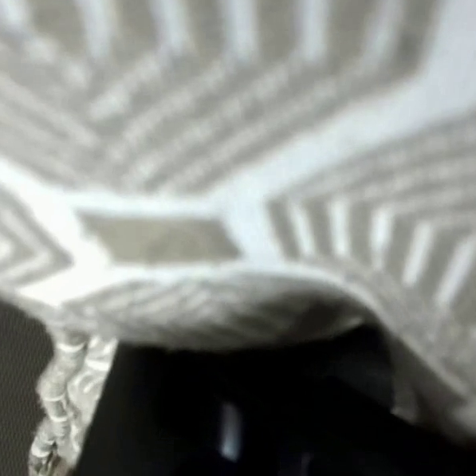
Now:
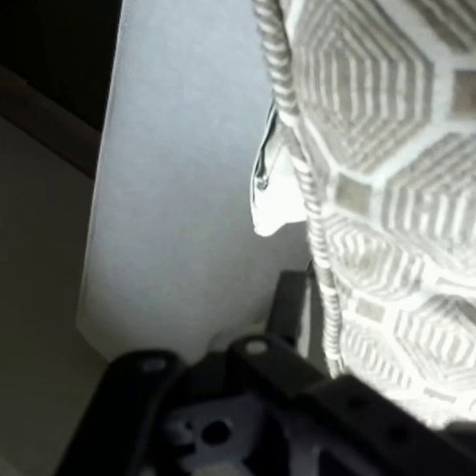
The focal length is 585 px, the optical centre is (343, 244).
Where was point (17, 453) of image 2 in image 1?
out of view
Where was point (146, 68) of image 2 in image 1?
out of view
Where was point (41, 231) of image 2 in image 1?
out of view
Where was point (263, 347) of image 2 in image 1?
on the gripper
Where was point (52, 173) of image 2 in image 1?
out of view
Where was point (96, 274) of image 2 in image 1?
out of view
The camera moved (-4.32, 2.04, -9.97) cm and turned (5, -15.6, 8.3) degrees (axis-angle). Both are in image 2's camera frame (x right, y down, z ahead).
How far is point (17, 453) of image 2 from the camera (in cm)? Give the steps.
Same point in image 1: out of view, so can't triangulate
Depth ≈ 55.6 cm
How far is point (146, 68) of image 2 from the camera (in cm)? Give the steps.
Same point in image 1: out of view, so can't triangulate
Depth ≈ 46.7 cm
